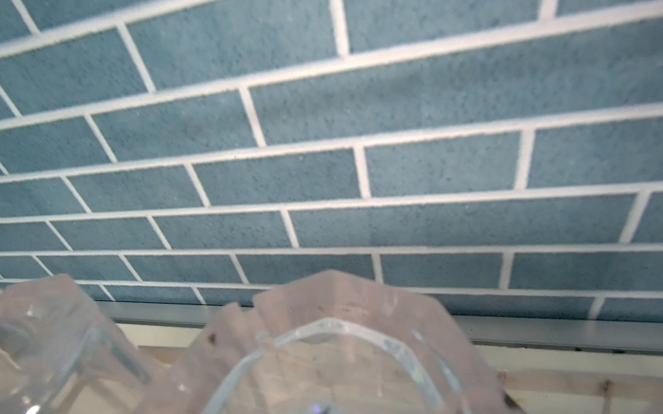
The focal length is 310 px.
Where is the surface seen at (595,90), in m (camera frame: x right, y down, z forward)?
(0.127, -0.053, 0.146)

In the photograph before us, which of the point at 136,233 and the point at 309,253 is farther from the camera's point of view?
the point at 136,233

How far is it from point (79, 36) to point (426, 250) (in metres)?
0.255

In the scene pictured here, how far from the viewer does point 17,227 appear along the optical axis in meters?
0.319

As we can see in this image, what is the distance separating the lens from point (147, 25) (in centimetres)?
18.0

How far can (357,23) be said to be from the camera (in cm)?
15.4

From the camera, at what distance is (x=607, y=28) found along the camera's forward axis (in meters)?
0.133

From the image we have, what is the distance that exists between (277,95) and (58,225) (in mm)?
270

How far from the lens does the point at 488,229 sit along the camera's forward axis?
0.198 meters

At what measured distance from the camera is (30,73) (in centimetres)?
21.5

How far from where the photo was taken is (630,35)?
13.2 cm

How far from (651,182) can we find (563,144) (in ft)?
0.173

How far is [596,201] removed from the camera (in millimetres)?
173

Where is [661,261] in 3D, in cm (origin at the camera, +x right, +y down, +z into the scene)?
(20.6, 3.2, 18.3)

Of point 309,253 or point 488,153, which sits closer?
point 488,153

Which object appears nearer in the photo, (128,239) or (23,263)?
(128,239)

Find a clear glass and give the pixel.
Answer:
[335,381]
